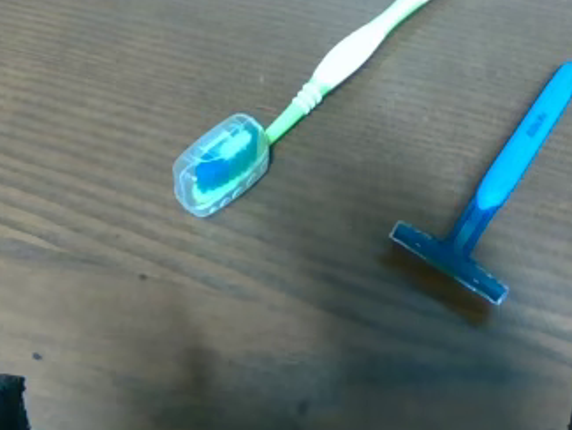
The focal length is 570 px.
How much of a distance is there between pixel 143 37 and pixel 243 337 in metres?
0.142

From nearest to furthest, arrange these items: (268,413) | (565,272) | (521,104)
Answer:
(268,413) → (565,272) → (521,104)

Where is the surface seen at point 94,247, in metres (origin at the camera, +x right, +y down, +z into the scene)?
(-0.068, 0.011, 0.204)

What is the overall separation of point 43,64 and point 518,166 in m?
0.198

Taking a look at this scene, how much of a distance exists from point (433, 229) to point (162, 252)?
0.097 m

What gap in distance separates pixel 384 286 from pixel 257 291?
0.143ft

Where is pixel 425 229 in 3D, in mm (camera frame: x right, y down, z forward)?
(50, 5, 207)

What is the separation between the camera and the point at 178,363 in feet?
0.606

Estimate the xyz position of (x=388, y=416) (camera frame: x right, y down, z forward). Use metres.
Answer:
(0.031, 0.062, 0.177)

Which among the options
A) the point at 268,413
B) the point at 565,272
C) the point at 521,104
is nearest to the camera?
the point at 268,413

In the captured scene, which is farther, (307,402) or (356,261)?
(356,261)

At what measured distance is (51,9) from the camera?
0.853ft

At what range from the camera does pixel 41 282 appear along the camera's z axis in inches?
7.78

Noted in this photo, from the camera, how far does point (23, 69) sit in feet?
0.796

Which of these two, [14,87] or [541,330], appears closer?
[541,330]

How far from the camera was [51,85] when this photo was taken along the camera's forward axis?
239 mm

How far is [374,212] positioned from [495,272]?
0.047 metres

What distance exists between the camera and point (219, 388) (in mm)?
181

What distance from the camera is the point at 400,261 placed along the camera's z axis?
0.201 m

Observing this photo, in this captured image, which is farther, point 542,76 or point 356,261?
point 542,76

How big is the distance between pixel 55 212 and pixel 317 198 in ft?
0.318

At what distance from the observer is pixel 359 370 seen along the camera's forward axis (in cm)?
18.4

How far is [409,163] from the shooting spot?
0.723ft
